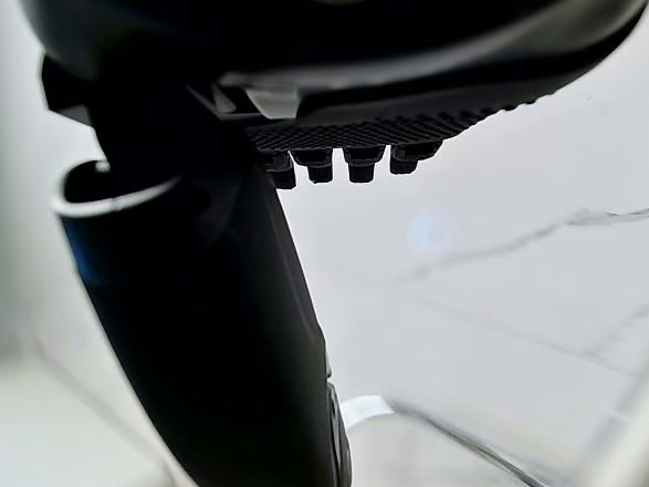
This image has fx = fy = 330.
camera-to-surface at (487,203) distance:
41 cm.
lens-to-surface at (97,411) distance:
106 cm.
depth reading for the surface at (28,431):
97 cm.
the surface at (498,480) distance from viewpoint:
46 cm.
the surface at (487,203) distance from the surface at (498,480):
39 cm.
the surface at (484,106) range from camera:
6 cm.
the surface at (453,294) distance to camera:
45 cm.
